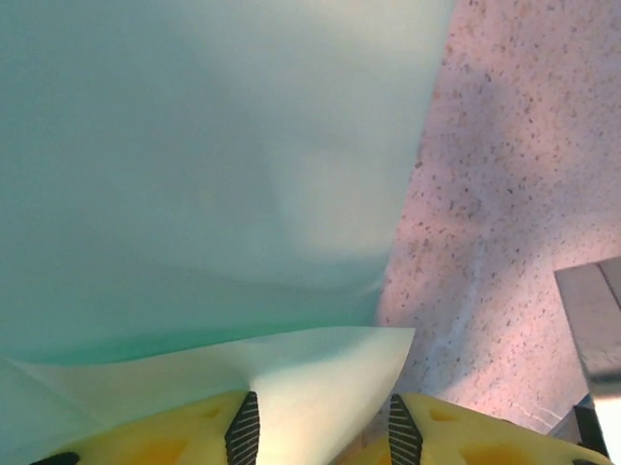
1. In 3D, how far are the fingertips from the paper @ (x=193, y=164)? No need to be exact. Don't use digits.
six centimetres
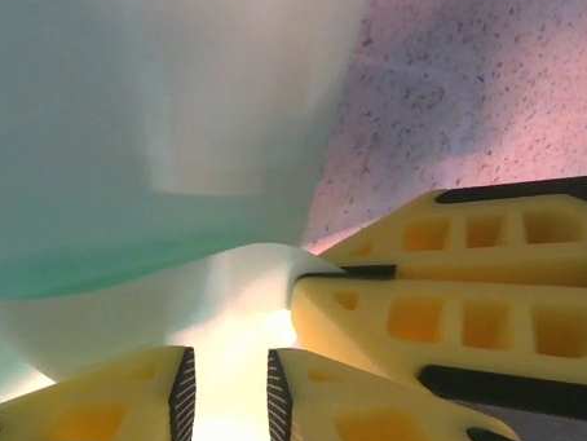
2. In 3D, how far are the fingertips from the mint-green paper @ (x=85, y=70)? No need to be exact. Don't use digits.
six centimetres
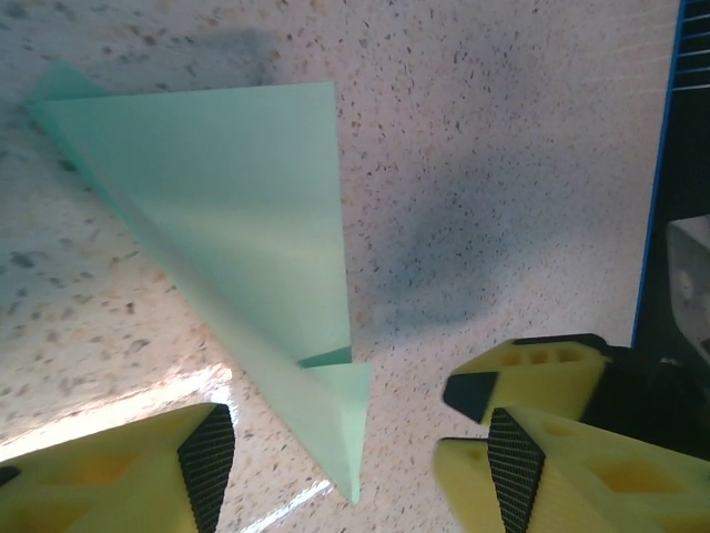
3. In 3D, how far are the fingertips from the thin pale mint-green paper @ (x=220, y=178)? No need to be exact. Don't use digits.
nine centimetres
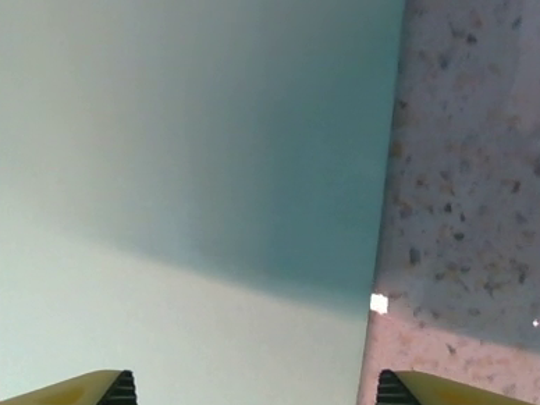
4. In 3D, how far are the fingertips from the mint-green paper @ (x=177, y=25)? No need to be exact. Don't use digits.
seven centimetres
